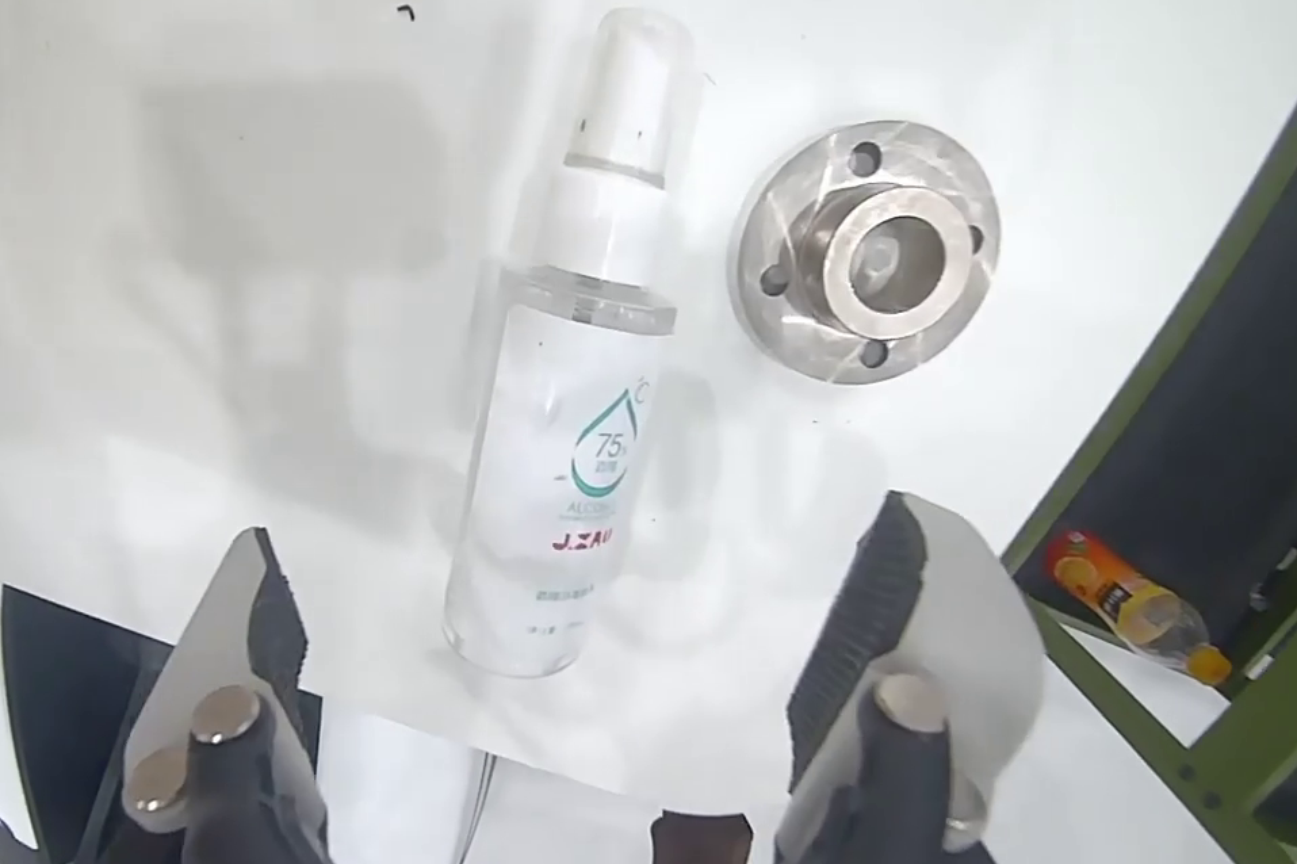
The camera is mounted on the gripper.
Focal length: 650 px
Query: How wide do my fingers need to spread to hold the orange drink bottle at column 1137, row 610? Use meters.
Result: Just about 0.06 m.
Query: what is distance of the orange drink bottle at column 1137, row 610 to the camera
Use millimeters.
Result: Depth: 598 mm.
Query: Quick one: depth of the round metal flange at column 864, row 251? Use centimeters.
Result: About 14 cm.
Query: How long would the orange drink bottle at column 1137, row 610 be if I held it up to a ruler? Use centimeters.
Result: About 20 cm.
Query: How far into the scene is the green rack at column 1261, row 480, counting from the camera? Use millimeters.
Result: The green rack at column 1261, row 480 sits about 641 mm away.
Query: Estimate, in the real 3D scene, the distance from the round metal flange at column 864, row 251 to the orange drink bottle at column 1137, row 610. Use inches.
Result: About 27 in.
